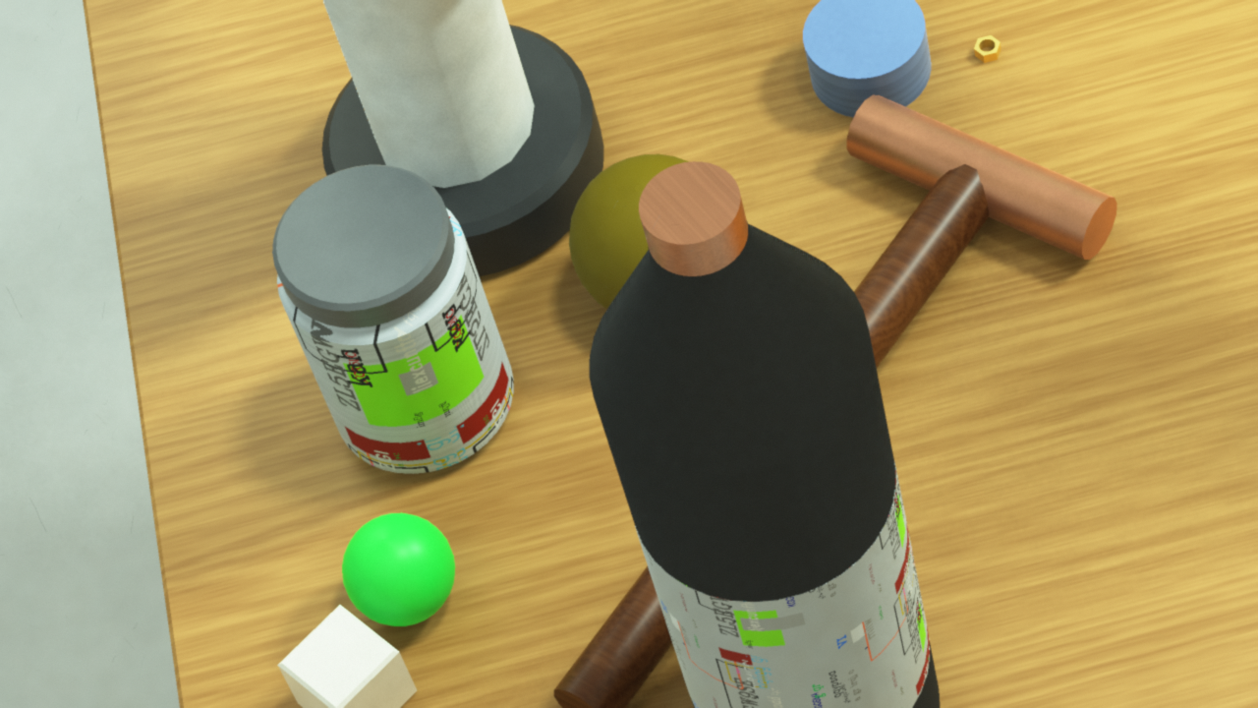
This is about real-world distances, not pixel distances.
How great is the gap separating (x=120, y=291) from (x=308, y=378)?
3.990ft

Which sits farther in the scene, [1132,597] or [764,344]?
[1132,597]

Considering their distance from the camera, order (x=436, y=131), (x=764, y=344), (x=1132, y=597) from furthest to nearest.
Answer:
(x=436, y=131)
(x=1132, y=597)
(x=764, y=344)

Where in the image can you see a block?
(346, 667)

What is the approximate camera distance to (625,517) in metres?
1.278

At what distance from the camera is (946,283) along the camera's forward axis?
1314 mm

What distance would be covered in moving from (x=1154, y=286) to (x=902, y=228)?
0.330 ft

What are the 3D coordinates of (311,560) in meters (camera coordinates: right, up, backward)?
(-0.124, -0.081, -1.291)

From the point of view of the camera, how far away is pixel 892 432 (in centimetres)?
127.9

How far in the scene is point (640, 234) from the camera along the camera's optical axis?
1276mm

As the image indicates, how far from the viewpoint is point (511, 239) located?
1.336 m

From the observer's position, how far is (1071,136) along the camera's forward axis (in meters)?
1.344

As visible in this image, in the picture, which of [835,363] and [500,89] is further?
[500,89]

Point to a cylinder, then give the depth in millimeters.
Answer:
[866, 52], 1353 millimeters

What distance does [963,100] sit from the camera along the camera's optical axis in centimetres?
136.4

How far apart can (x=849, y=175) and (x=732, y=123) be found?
5.8 cm

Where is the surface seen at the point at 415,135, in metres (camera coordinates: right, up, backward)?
(-0.085, 0.087, -1.314)

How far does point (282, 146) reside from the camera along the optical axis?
1.412 meters

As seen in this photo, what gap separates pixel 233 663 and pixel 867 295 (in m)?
0.282
